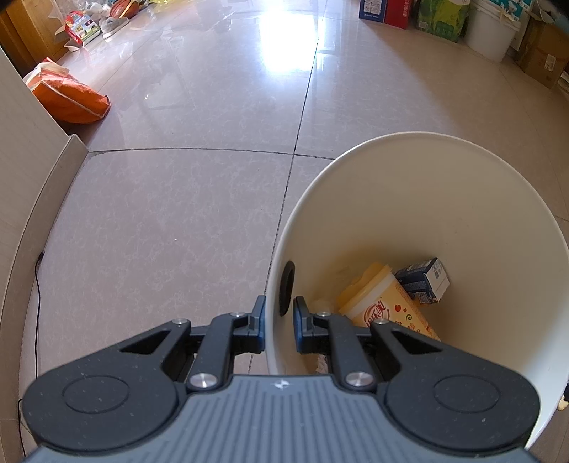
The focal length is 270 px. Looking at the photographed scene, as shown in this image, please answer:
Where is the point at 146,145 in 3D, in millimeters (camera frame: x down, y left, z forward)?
(-207, 290, 495)

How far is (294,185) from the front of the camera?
17.04 inches

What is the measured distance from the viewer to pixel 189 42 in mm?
697

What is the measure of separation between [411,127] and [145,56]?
896 millimetres

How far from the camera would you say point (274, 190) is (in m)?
0.431

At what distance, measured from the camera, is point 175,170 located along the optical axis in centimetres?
46.0

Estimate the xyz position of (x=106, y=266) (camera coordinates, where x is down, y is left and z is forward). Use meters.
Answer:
(0.043, 0.307, 0.394)

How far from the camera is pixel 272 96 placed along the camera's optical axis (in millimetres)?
533

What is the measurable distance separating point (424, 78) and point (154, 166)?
0.745 m

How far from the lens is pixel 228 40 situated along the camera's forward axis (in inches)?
26.61

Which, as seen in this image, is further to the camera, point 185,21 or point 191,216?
point 185,21

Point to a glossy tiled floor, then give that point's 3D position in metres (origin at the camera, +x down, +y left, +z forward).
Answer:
(177, 213), at (-0.047, 0.174, 0.423)

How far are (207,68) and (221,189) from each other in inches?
17.07

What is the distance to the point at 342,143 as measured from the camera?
1.544 ft

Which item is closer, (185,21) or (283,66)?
(283,66)

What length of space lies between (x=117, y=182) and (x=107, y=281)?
8.22 inches

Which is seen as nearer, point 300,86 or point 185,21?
point 300,86

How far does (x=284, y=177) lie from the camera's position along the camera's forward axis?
44.0 cm
